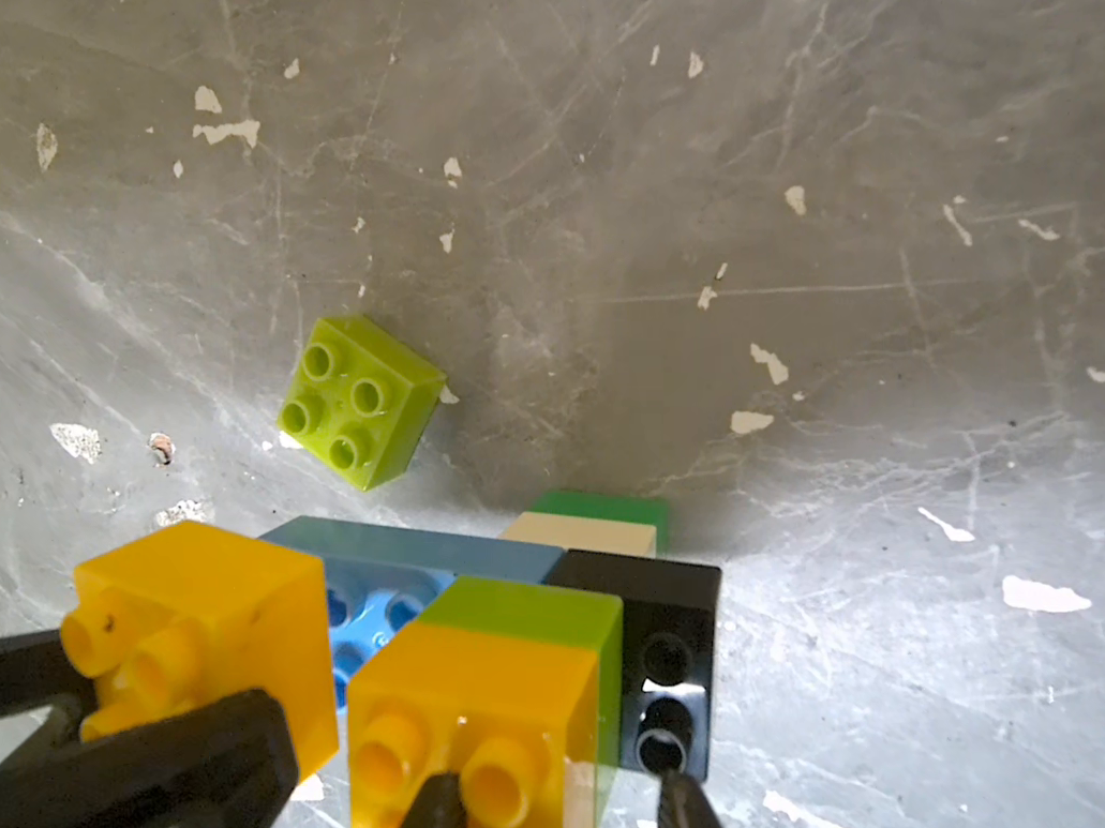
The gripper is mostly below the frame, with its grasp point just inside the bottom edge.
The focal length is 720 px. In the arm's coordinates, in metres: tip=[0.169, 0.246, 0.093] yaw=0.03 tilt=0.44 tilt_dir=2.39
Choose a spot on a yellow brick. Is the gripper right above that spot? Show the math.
Yellow brick: pixel (194, 623)
Where the gripper would land: (555, 810)
Error right in the image ≈ -0.049 m
Error up in the image ≈ 0.020 m
Image right, in the arm's axes = (cos(yaw), sin(yaw)) = (cos(0.03), sin(0.03)) = (1.000, 0.030)
Image up, in the arm's axes = (-sin(yaw), cos(yaw)) = (-0.030, 1.000)
Move = error right × image right + error up × image up = -0.049 × (1.000, 0.030) + 0.020 × (-0.030, 1.000) = (-0.050, 0.019) m
Target = tip + move = (0.169, 0.246) + (-0.050, 0.019) = (0.119, 0.265) m
Distance to move = √((-0.050)² + 0.019²) = 0.053 m
Lined up (within 0.02 m)? 0.053 ≥ 0.02, so no
